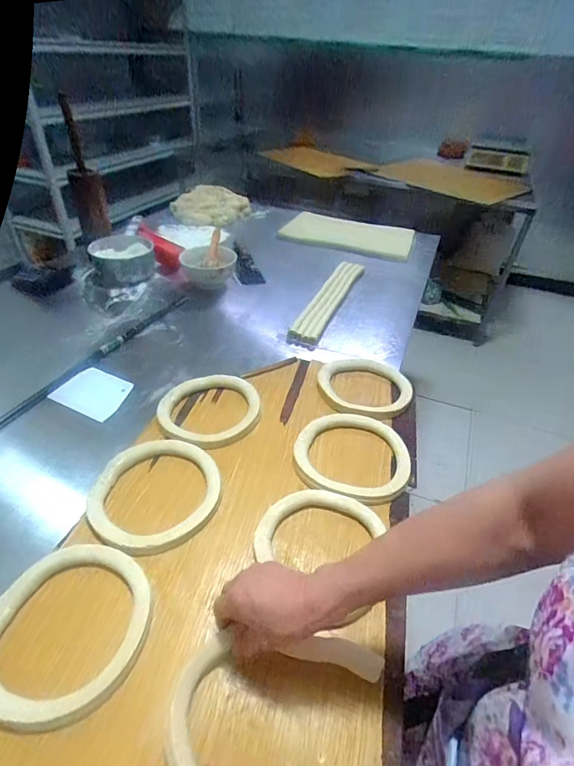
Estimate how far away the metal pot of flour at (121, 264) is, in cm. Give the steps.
Endpoints: (89, 260), (155, 260)
True span ≈ 18.1 cm
Span in pixels = 155 - 89 = 66 px
Focal length ≈ 400 px
Distance = focal length * true span / span in pixels = 400 * 18.1 / 66 = 109.7 cm
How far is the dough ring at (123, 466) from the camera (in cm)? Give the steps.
Endpoints: (87, 497), (220, 497)
True span ≈ 19.6 cm
Span in pixels = 220 - 87 = 133 px
Distance = focal length * true span / span in pixels = 400 * 19.6 / 133 = 58.9 cm
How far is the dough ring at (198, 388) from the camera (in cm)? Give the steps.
Endpoints: (156, 412), (260, 411)
True span ≈ 18.4 cm
Span in pixels = sqrt((260 - 156)^2 + (412 - 411)^2) = 104 px
Distance = focal length * true span / span in pixels = 400 * 18.4 / 104 = 70.8 cm
